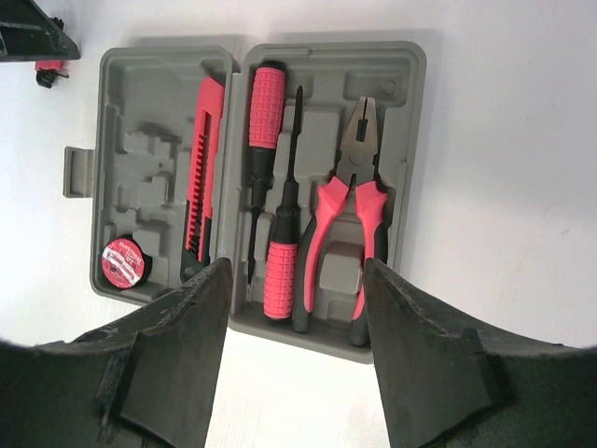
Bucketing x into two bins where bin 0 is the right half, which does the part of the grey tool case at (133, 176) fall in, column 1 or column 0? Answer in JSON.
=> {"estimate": "column 1"}
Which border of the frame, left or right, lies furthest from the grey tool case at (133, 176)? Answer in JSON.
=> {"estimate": "right"}
